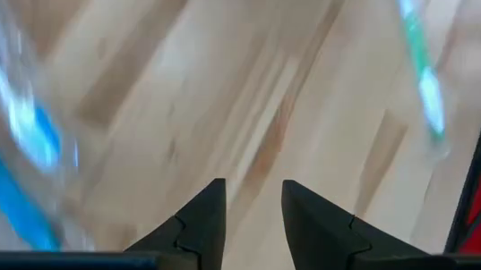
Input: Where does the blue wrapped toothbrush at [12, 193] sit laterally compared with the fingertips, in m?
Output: About 0.114 metres to the left, I think.
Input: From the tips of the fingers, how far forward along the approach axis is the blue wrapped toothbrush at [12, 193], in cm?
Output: Looks like 2.7 centimetres.
